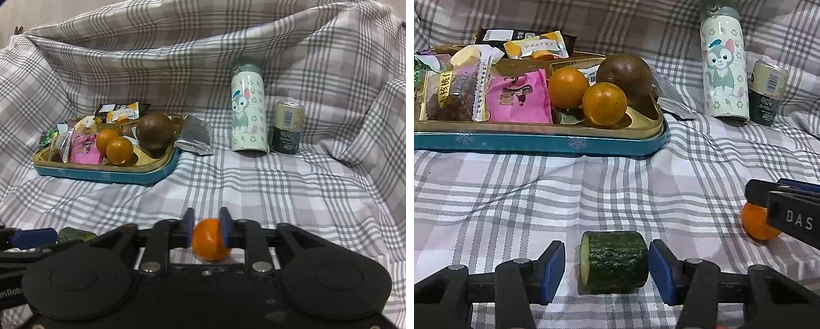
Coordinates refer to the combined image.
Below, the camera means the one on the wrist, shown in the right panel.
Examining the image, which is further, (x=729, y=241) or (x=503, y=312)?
(x=729, y=241)

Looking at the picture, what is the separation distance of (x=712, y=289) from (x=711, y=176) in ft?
0.71

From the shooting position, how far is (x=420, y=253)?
15.9 cm

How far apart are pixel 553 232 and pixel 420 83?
0.20 m

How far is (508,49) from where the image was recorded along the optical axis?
349mm

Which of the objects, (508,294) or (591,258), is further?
(591,258)

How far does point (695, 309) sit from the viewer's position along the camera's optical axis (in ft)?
0.23

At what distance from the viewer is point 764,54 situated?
422mm

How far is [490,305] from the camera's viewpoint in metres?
0.14

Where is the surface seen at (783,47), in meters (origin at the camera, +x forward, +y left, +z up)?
(0.403, -0.271, 0.191)

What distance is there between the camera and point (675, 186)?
26.3cm

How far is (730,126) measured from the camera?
376mm

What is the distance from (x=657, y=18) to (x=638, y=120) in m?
0.24

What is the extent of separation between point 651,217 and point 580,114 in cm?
11.2

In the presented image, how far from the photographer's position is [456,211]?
0.19 meters

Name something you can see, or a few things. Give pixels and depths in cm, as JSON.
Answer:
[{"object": "brown round fruit", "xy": [625, 74], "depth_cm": 29.3}, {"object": "teal tin tray", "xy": [519, 145], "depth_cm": 25.0}]

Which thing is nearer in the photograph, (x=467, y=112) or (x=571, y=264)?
(x=571, y=264)

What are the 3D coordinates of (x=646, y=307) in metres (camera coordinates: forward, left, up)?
(0.169, -0.019, -0.088)
